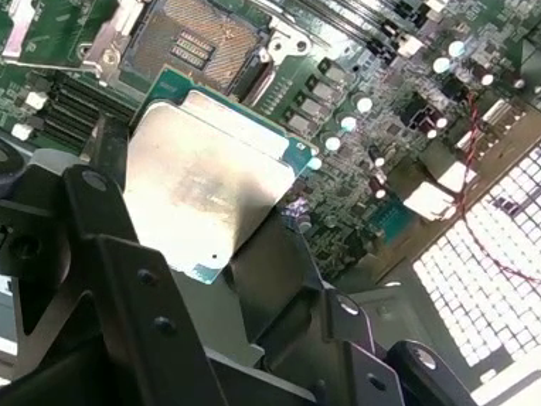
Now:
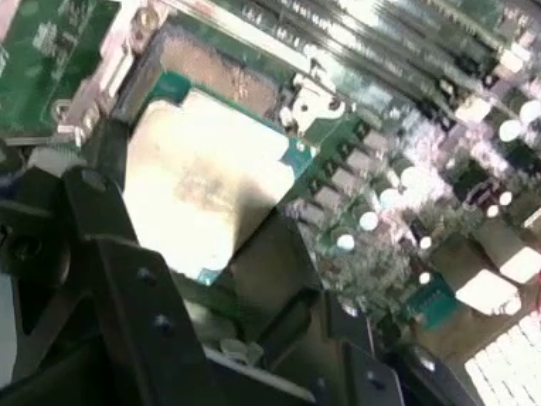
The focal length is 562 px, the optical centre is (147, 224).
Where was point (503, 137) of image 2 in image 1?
[437, 72]
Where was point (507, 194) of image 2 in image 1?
[443, 120]
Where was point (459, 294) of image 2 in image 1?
[408, 204]
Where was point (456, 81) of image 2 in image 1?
[397, 24]
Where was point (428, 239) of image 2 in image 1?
[382, 159]
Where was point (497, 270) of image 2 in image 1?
[437, 183]
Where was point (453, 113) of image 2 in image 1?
[395, 51]
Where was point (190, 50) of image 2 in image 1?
[187, 0]
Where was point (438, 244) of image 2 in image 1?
[391, 166]
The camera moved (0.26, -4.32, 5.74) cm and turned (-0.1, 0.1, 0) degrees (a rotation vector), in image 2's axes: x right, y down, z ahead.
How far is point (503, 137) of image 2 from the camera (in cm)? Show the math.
Same point in image 1: (437, 72)
Lens distortion: small
Without the rotation = (437, 72) rotated by (0.1, -0.1, 0) degrees = (436, 71)
Disparity in x = 436 - 503 = -67 px
Pixels from centre = 436 - 147 = 289 px
Depth = (focal length × move right - pixels from centre × move ahead) / disparity = (562 × 0.26 - 289 × 5.74) / (-67) = (146.12 - 1658.86) / (-67) = -1512.74 / (-67) = 22.6 cm
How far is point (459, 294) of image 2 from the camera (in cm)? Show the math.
Same point in image 1: (408, 204)
Lens distortion: small
Without the rotation = (408, 204) rotated by (0.1, -0.1, 0) degrees = (407, 203)
Disparity in y = 203 - 294 = -91 px
Pixels from centre = 203 - 224 = -21 px
Depth = (focal length × move down - pixels from centre × move ahead) / disparity = (562 × (-4.32) - (-21) × 5.74) / (-91) = (-2427.84 - (-120.54)) / (-91) = -2307.3 / (-91) = 25.4 cm
